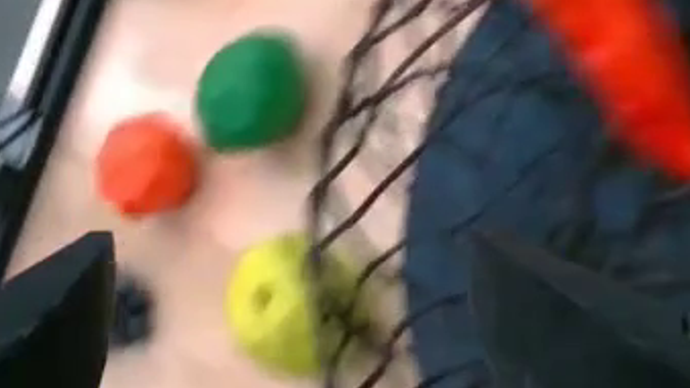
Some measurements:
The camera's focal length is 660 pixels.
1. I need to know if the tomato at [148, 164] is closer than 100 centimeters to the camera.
yes
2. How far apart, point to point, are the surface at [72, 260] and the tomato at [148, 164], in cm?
roughly 38.0 centimeters
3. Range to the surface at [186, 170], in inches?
roughly 18.4 inches
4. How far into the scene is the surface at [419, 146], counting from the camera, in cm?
roughly 35.3 centimeters
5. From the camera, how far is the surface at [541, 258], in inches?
roughly 3.9 inches
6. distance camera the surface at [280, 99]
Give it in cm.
roughly 40.3 centimeters
